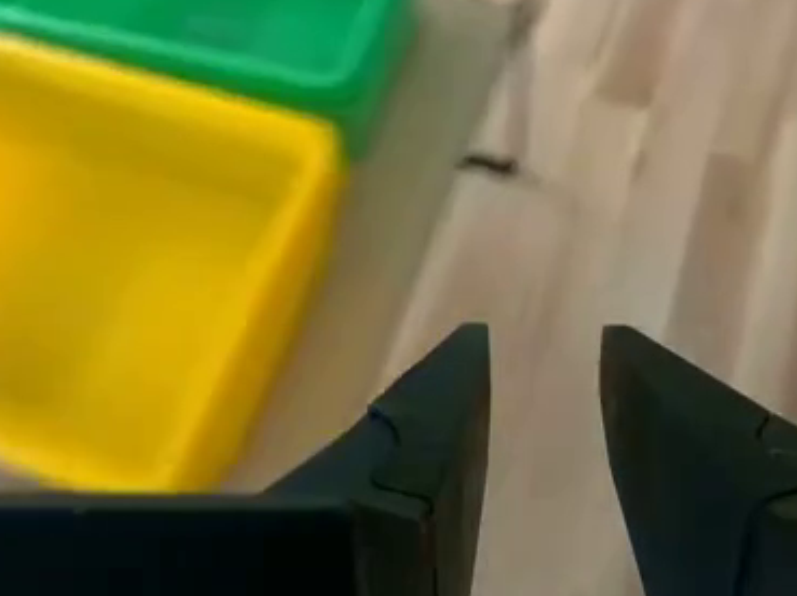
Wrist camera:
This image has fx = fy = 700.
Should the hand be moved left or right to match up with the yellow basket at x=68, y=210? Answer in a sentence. To bring the tool in line with the yellow basket at x=68, y=210, nudge it left.
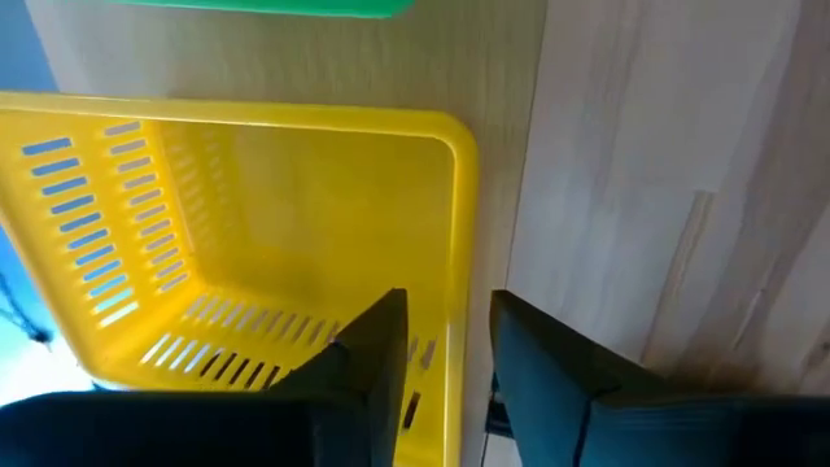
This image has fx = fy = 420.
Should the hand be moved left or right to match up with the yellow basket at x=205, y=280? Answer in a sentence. To bring the tool in line with the yellow basket at x=205, y=280, nudge it left.
